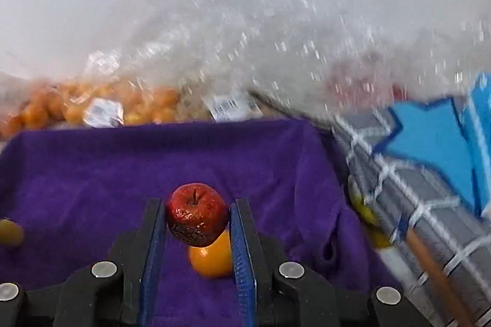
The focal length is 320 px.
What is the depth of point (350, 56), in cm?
36.0
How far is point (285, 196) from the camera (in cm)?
25.6
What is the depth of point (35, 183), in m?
0.312
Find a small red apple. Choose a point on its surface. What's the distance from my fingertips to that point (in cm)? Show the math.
Where the fingertips would meet: pixel (200, 215), depth ≈ 12.9 cm
Small red apple: pixel (198, 213), depth ≈ 11.3 cm
Ahead = object depth - fingertip depth = 11.3 - 12.9 = -1.6 cm
Right of the fingertips ≈ -0.1 cm
Down from the fingertips ≈ -0.5 cm
Distance = sqrt(ahead^2 + right^2 + down^2) = sqrt((-1.6)^2 + (-0.1)^2 + (-0.5)^2) = 1.7 cm
